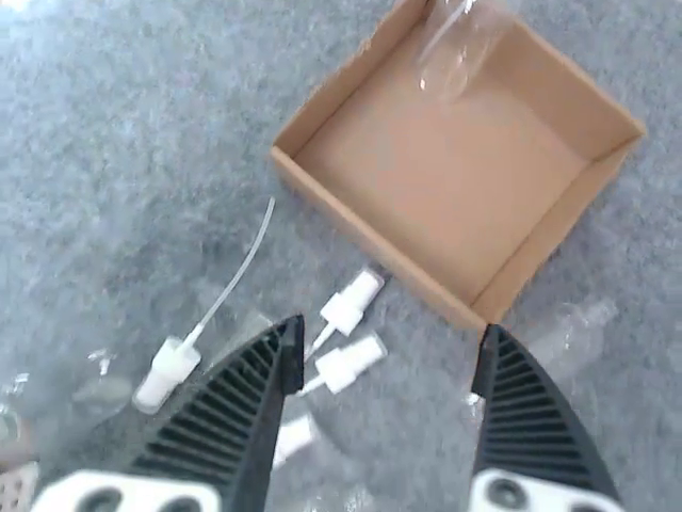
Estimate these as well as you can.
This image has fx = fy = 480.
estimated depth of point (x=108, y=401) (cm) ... 29.4
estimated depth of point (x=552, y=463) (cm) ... 8.5
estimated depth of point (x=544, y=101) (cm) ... 31.8
